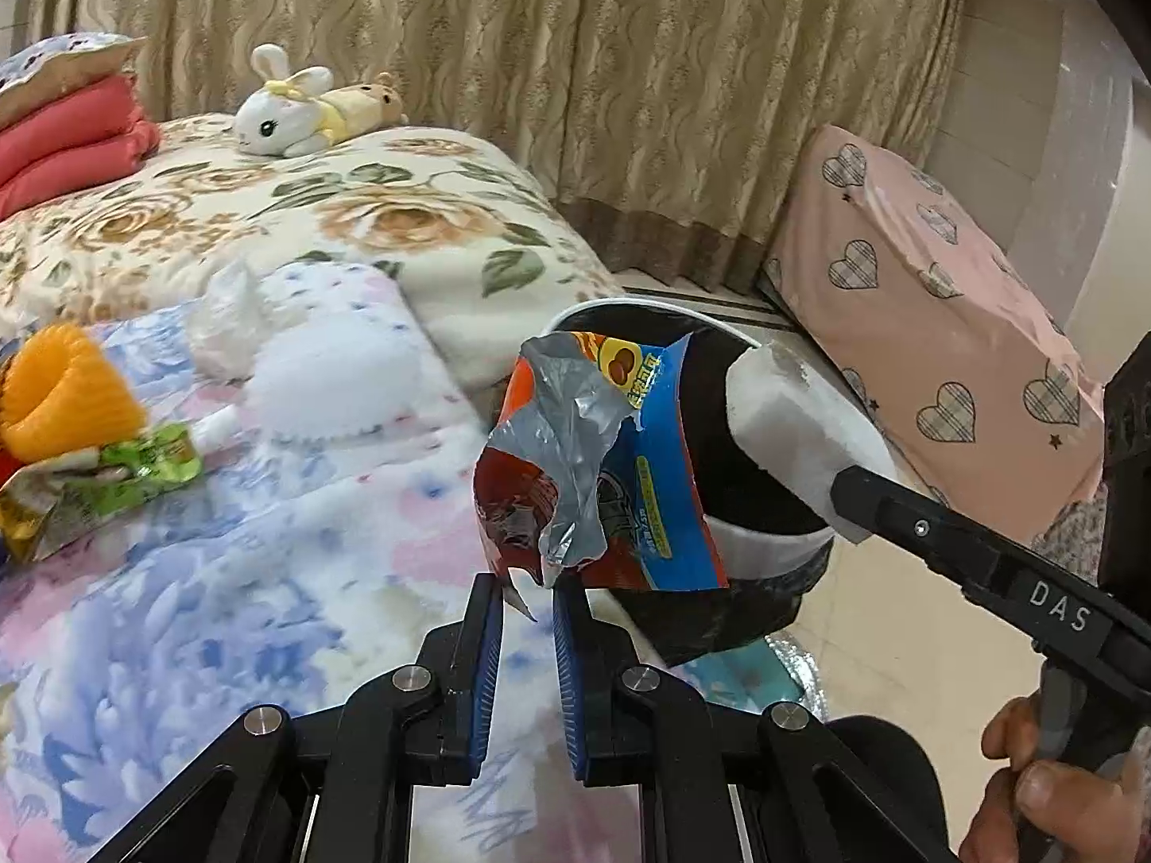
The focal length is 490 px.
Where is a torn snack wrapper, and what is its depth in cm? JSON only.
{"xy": [583, 472], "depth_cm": 9.6}
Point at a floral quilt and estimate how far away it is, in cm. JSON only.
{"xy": [300, 572], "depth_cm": 18.2}
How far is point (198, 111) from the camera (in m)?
0.94
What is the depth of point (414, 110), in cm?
114.1
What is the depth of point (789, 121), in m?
1.24
